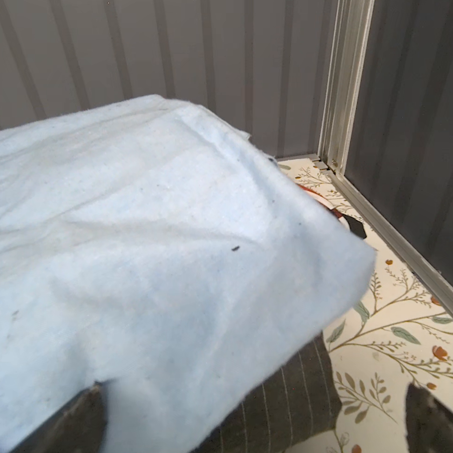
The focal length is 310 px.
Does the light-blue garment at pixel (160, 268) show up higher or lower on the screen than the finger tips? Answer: Higher.
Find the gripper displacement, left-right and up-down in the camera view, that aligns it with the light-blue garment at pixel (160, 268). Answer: Left: 0.04 m, up: 0.03 m.
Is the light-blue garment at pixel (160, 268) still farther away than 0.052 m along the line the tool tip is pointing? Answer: Nope.
